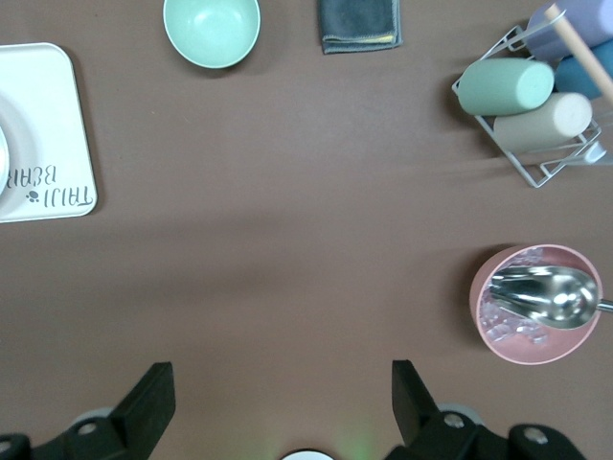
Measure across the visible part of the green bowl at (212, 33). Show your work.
Actual size: about 12.8 cm
Opposite edges: (168, 34), (258, 34)
Apparent size = 258 - 168 = 90 px
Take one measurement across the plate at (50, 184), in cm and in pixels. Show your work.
Actual size: about 27.1 cm
Opposite edges: (48, 43), (48, 218)
Apparent size = 218 - 43 = 175 px
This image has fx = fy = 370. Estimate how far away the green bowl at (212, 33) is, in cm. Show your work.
Depth = focal length * actual size / apparent size = 370 * 12.8 / 90 = 52.6 cm
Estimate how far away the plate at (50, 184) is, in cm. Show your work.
Depth = focal length * actual size / apparent size = 370 * 27.1 / 175 = 57.3 cm
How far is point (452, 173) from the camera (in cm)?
61.4
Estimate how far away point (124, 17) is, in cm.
55.8
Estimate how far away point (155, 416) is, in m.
0.130
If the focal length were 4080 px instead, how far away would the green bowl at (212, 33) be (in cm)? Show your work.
Depth = focal length * actual size / apparent size = 4080 * 12.8 / 90 = 580.3 cm
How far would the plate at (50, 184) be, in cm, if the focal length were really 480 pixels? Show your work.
Depth = focal length * actual size / apparent size = 480 * 27.1 / 175 = 74.3 cm
